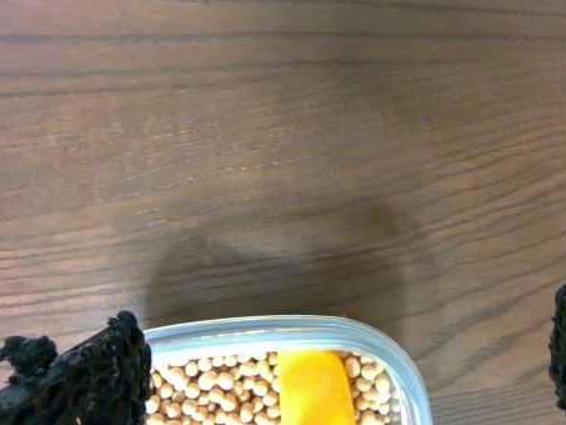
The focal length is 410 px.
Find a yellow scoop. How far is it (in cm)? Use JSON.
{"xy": [314, 384], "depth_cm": 16.7}
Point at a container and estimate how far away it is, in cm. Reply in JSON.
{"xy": [275, 333], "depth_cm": 16.0}
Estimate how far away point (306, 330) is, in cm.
16.0
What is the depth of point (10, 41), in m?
0.221
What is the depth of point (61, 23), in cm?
22.2
